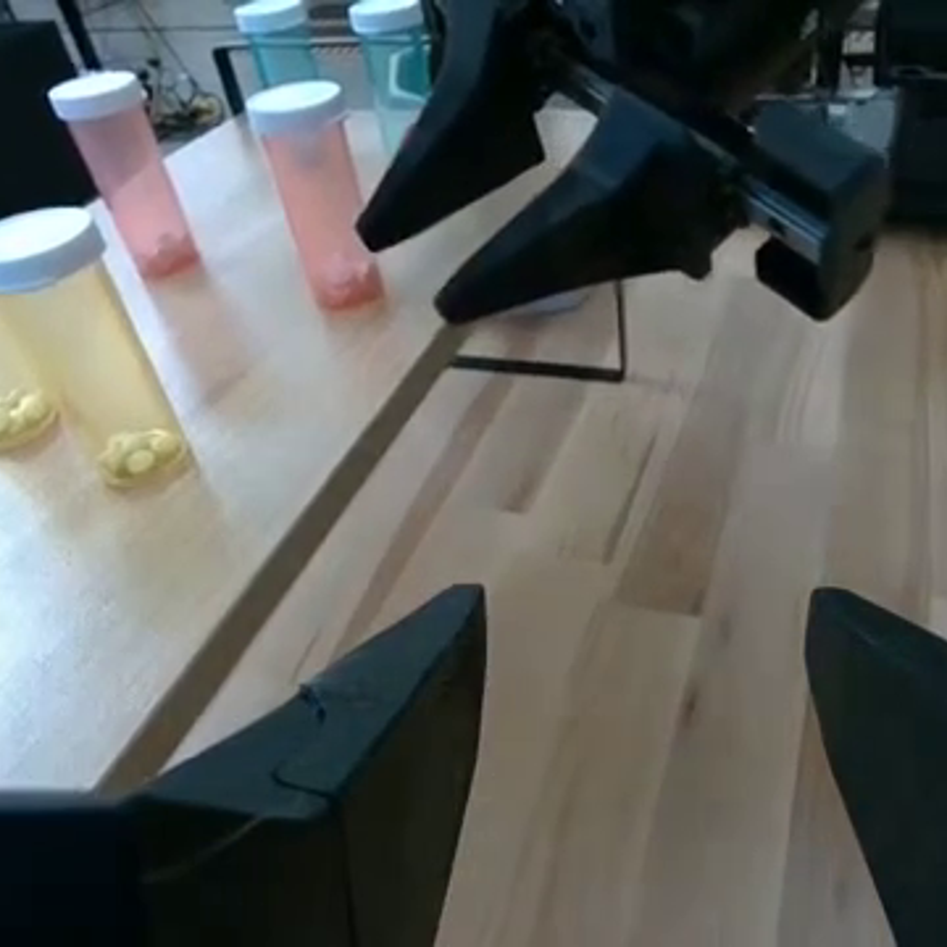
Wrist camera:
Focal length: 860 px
Someone sharing the camera's viewpoint is told to glance toward the white cap seen at (32, 248). With 12 o'clock straight ahead, should they glance nearer 3 o'clock or 9 o'clock?
9 o'clock

Should a person facing the camera turn right to look at the white cap seen at (32, 248)?
Yes

With scissors working up from the picture's bottom, which of the pink bottle seen at (96, 101) or the white cap seen at (32, 248) do they reach first?
The white cap

